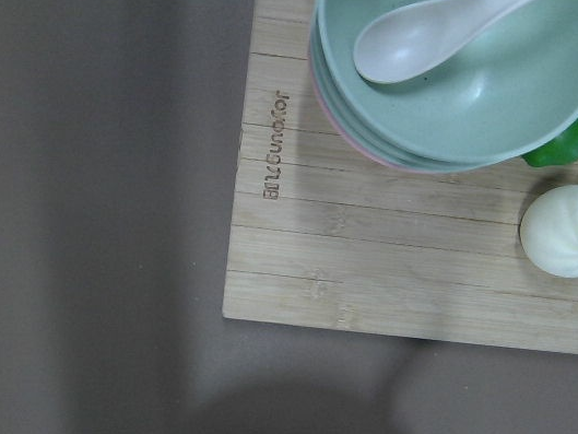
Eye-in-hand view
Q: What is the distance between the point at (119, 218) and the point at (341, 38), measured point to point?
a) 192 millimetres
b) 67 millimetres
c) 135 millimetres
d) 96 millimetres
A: a
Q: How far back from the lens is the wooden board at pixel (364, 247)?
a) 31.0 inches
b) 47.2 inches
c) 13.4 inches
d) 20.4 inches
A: c
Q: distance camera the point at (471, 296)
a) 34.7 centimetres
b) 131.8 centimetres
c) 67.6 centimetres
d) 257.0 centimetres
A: a
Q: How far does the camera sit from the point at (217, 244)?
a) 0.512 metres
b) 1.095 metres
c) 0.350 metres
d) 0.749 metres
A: c
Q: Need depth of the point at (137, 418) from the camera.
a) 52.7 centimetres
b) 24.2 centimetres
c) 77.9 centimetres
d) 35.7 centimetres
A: d
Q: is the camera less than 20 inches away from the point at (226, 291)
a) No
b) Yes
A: b
